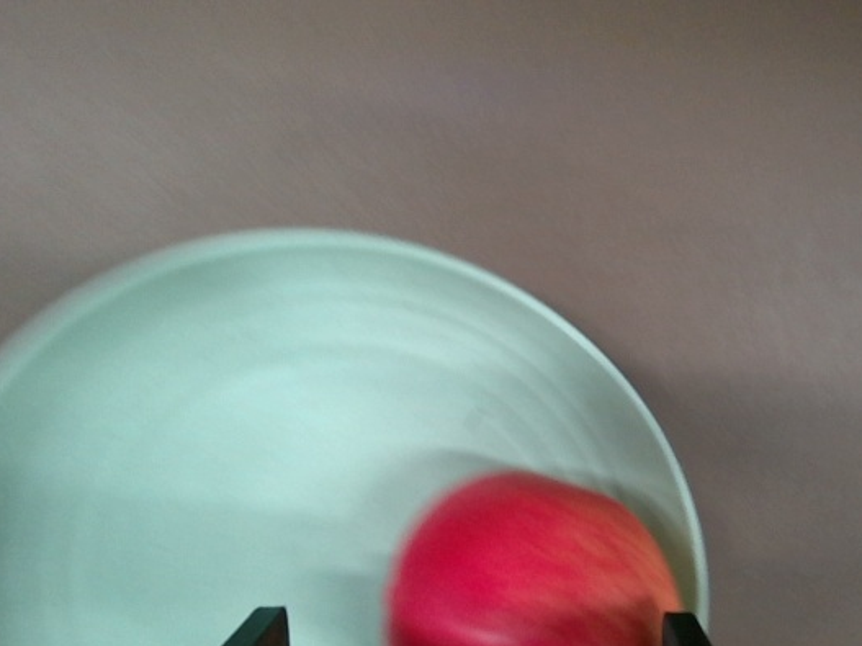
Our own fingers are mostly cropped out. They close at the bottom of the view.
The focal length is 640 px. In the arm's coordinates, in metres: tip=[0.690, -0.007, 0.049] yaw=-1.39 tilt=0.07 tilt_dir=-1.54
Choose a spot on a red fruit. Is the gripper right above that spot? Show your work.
Red fruit: pixel (530, 592)
Spot straight below the gripper: (480, 625)
Offset right in the image ≈ 0.012 m
Offset up in the image ≈ 0.014 m
Image right, in the arm's axes = (cos(yaw), sin(yaw)) = (cos(-1.39), sin(-1.39)) = (0.180, -0.984)
Image up, in the arm's axes = (-sin(yaw), cos(yaw)) = (0.984, 0.180)
Move = offset right × image right + offset up × image up = 0.012 × (0.180, -0.984) + 0.014 × (0.984, 0.180) = (0.016, -0.009) m
New position = tip + move = (0.690, -0.007) + (0.016, -0.009) = (0.706, -0.016) m
Distance to move = √(0.016² + (-0.009)²) = 0.018 m
Lined up (within 0.02 m)? 0.018 < 0.02, so yes
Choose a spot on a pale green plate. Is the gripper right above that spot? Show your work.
Pale green plate: pixel (229, 424)
Spot straight below the gripper: (480, 625)
Offset right in the image ≈ -0.077 m
Offset up in the image ≈ 0.048 m
Image right, in the arm's axes = (cos(yaw), sin(yaw)) = (cos(-1.39), sin(-1.39)) = (0.180, -0.984)
Image up, in the arm's axes = (-sin(yaw), cos(yaw)) = (0.984, 0.180)
Move = offset right × image right + offset up × image up = -0.077 × (0.180, -0.984) + 0.048 × (0.984, 0.180) = (0.033, 0.084) m
New position = tip + move = (0.690, -0.007) + (0.033, 0.084) = (0.723, 0.077) m
Distance to move = √(0.033² + 0.084²) = 0.090 m
Lined up (within 0.02 m)? 0.090 ≥ 0.02, so no
